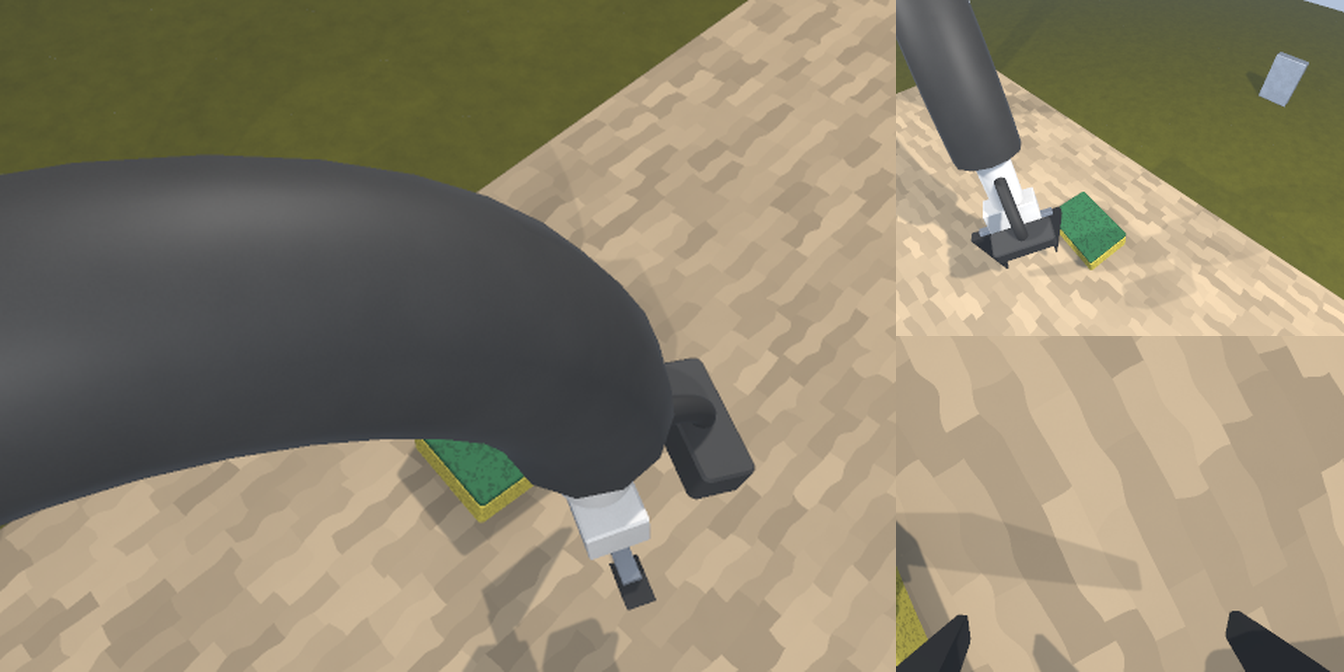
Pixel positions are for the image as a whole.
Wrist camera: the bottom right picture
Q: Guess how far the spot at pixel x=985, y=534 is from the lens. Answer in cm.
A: Approx. 12.2cm.
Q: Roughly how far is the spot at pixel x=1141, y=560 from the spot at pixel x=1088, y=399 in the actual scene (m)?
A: Approx. 0.055m.
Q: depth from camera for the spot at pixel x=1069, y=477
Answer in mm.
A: Approx. 125mm.
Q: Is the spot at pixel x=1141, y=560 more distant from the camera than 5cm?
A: Yep.
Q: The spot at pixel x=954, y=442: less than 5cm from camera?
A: Nope.
